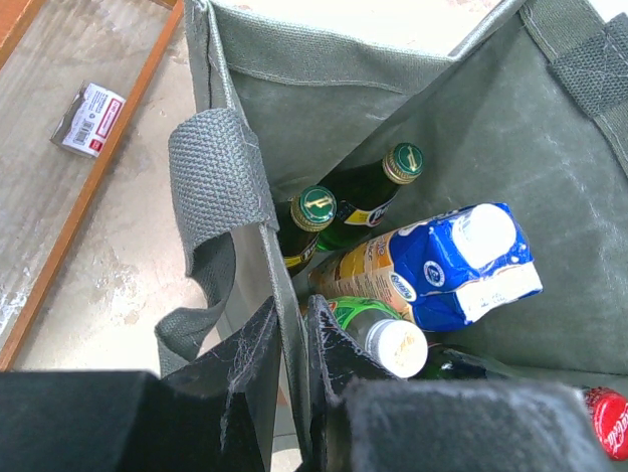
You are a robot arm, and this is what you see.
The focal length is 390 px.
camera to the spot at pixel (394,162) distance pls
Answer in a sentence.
Along the camera's viewing axis, the spot at pixel (394,162) is 27.6 cm out.
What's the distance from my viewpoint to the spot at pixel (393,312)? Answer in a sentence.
In this image, the depth of the spot at pixel (393,312) is roughly 24.4 cm.
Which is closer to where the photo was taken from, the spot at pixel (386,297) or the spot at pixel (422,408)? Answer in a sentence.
Comparing the spot at pixel (386,297) with the spot at pixel (422,408), the nearer to the camera is the spot at pixel (422,408).
